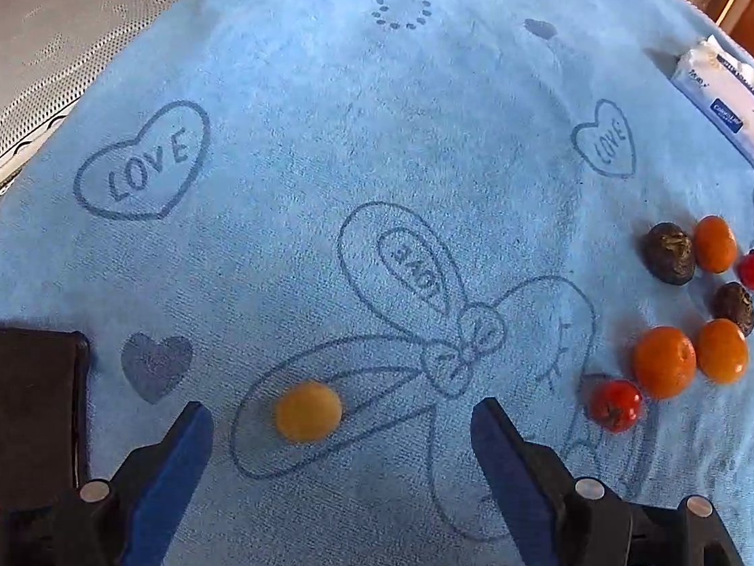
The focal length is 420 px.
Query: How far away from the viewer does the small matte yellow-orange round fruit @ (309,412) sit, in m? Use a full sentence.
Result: The small matte yellow-orange round fruit @ (309,412) has a depth from the camera of 0.167 m.
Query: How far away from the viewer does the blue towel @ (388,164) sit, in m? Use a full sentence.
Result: The blue towel @ (388,164) has a depth from the camera of 0.229 m.
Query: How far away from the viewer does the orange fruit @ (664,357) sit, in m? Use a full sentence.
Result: The orange fruit @ (664,357) has a depth from the camera of 0.168 m.
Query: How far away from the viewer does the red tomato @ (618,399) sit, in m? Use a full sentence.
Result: The red tomato @ (618,399) has a depth from the camera of 0.170 m.
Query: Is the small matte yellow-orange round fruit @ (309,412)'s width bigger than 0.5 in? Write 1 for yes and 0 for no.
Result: 1
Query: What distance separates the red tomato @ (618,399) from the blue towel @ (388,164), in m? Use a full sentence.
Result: The distance of the red tomato @ (618,399) from the blue towel @ (388,164) is about 0.178 m.
